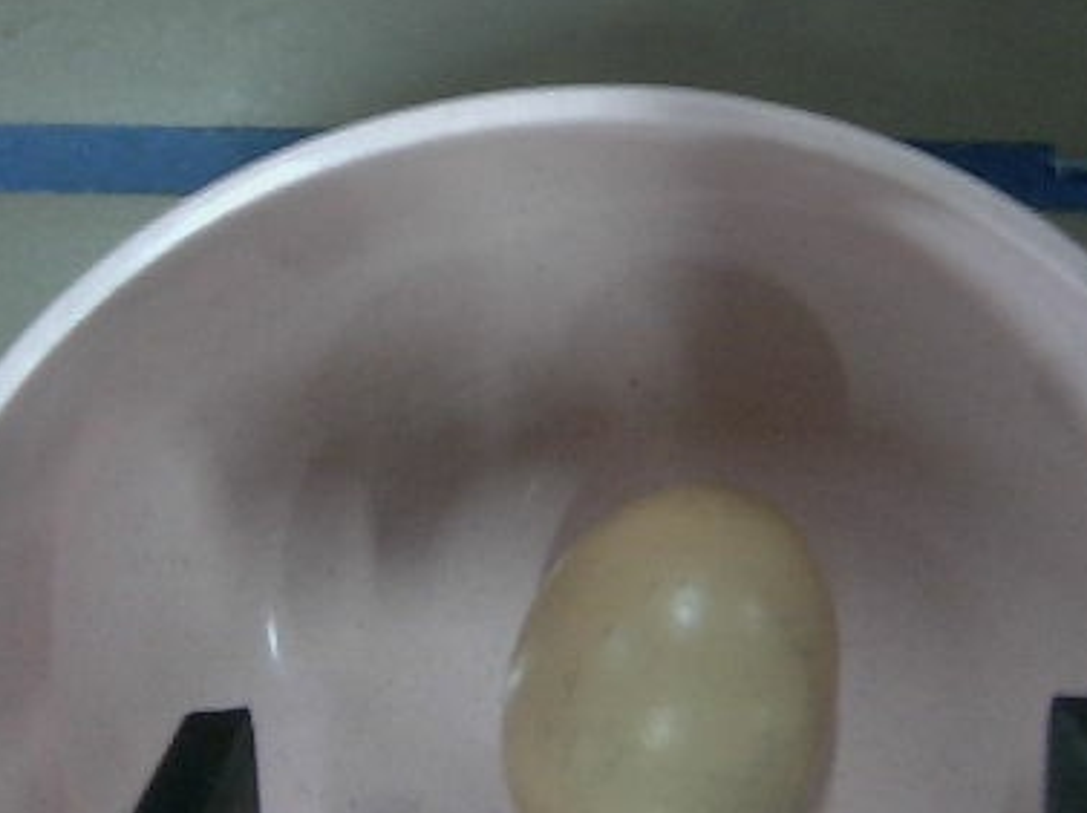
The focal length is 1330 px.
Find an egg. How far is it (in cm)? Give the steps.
Location: (676, 661)
Endpoints: (504, 689), (835, 706)
Apparent size = √((835 − 504)² + (706 − 689)²) = 331 px
Physical size ≈ 4.4 cm
Distance from the camera = focal length × physical size / apparent size = 1330 × 4.4 / 331 = 17.7 cm
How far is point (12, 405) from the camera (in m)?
0.130
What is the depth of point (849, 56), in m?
0.190
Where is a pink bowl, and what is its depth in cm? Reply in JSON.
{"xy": [284, 462], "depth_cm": 18.6}
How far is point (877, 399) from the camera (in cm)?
17.7
